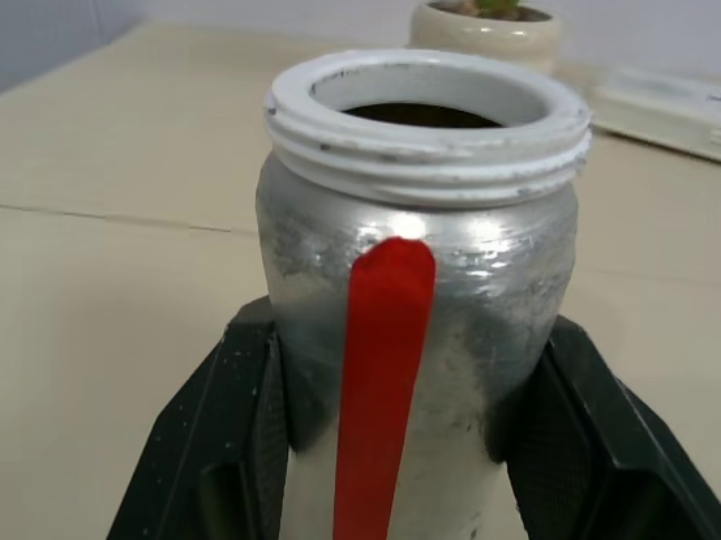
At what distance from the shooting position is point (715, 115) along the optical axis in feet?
1.156

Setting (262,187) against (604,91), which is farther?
(604,91)

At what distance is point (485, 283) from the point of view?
2.40 inches

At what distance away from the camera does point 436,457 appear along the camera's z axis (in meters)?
0.073

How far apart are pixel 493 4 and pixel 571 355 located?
0.410 m

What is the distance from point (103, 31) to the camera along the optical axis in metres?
0.646

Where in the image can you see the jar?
(421, 287)

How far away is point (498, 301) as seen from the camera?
6.2 centimetres

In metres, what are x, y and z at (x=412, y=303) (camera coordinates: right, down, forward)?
(0.006, 0.004, 0.060)

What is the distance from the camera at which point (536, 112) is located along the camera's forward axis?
0.072m

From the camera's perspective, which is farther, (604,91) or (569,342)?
(604,91)

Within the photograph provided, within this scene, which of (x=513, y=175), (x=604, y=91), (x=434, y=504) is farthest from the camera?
(x=604, y=91)

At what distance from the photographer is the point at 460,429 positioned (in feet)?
0.234

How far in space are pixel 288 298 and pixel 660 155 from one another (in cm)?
36.0

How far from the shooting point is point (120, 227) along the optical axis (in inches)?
9.60

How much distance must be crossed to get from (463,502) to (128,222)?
8.60 inches

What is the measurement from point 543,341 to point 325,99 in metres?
0.045

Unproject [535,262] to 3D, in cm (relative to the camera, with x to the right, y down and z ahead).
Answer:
(2.1, -0.1, 6.3)
